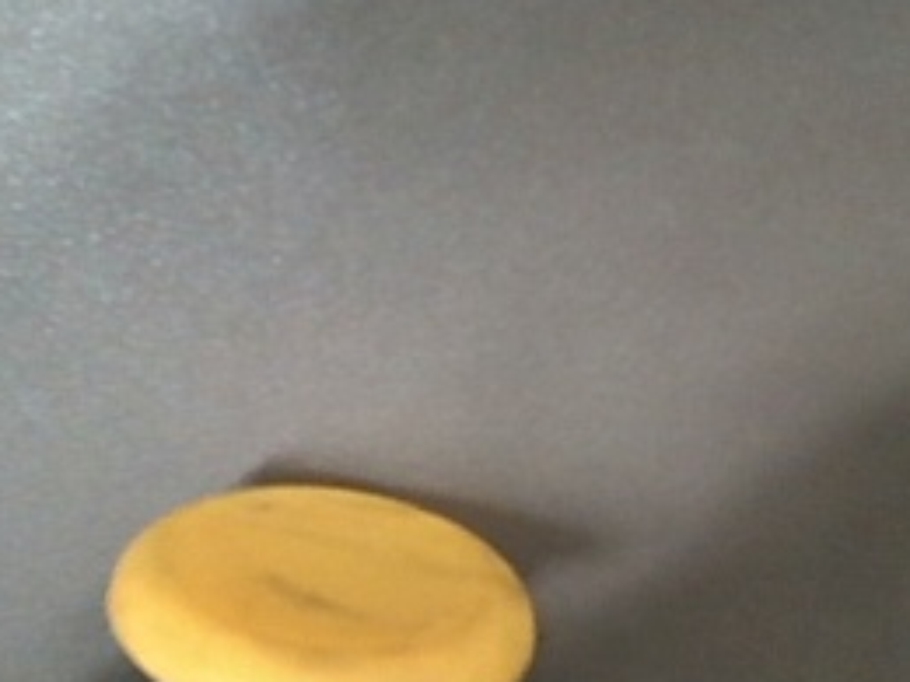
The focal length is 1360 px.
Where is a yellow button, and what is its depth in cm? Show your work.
Position in the image: (327, 617)
Endpoints: (110, 620), (533, 620)
Size in pixels = 533 - 110 = 423 px
True size ≈ 3.9 cm
Distance = focal length × true size / size in pixels = 1360 × 3.9 / 423 = 12.5 cm
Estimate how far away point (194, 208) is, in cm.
13.6
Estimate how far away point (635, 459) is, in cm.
13.9
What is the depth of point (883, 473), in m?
0.137
